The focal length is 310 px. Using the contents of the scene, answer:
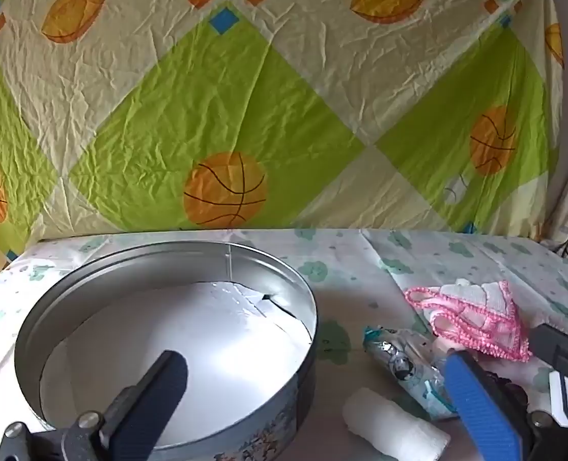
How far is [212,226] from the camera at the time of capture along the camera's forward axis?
0.560 metres

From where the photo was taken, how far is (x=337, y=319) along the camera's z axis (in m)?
0.329

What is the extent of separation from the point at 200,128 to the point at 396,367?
0.442 metres

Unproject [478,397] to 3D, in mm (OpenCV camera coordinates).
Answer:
(60, 51, 72)

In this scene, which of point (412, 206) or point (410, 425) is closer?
point (410, 425)

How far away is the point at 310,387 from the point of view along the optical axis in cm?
20.4

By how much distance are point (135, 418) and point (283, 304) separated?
25.6 cm

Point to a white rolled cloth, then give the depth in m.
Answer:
(395, 428), 0.166 m

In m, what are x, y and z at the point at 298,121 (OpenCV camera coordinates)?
(0.021, -0.180, 0.492)

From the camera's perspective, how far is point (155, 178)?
0.502 meters

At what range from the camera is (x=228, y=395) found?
0.223 m

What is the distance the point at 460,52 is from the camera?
45.8cm

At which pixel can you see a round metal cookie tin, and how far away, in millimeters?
[222,446], 131 millimeters

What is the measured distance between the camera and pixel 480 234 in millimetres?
607

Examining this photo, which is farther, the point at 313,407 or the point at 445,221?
the point at 445,221

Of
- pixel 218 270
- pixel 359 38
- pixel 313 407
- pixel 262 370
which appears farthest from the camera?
pixel 359 38

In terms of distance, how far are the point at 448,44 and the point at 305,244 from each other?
474 millimetres

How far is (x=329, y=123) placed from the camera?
0.499m

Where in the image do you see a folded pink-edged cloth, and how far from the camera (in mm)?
(472, 319), 223 mm

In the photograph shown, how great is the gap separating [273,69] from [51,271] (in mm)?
491
